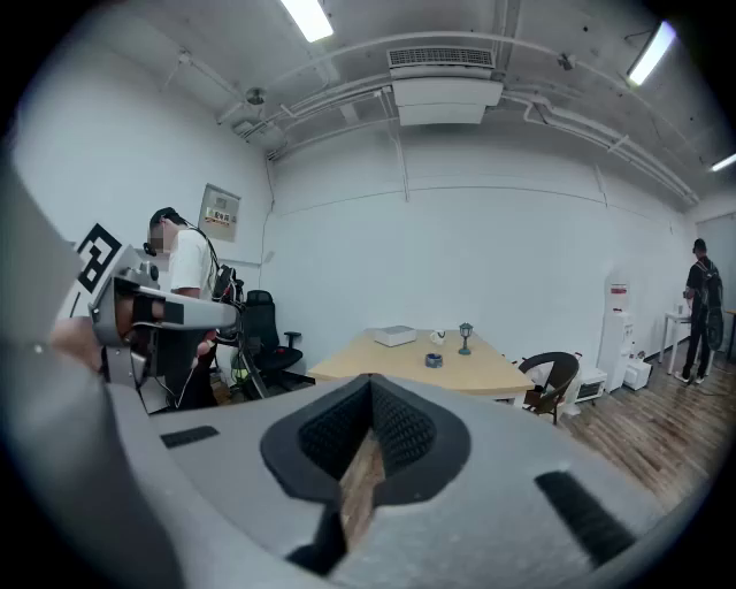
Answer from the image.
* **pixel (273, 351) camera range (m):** 1.82
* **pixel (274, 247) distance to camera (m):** 2.12
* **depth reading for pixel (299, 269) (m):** 1.99
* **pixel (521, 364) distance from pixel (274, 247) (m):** 3.01
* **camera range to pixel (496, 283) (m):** 1.41
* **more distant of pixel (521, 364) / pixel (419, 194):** pixel (419, 194)
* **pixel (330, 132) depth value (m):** 1.74
